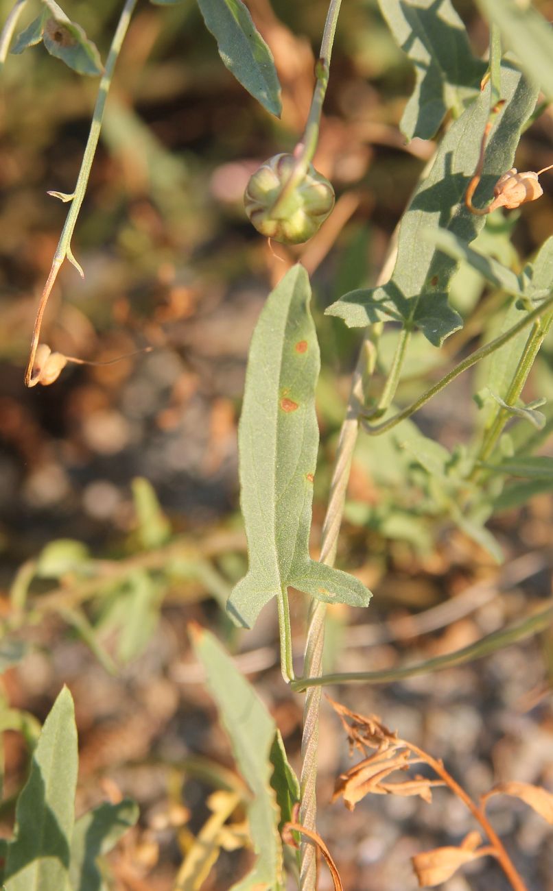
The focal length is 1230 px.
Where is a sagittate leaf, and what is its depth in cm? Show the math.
Pixel: (284, 457)
Edge pixels: (254, 620), (286, 273)
Apparent size = √((286 - 254)² + (620 - 273)²) = 348 px
Actual size ≈ 3.1 cm
Depth = focal length · actual size / apparent size = 1230 · 3.1 / 348 = 11.0 cm
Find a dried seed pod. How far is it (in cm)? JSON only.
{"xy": [285, 205], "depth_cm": 10.4}
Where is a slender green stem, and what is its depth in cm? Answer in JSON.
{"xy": [285, 636], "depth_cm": 11.1}
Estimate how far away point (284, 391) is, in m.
0.109
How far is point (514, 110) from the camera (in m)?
0.112
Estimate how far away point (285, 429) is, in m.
0.110
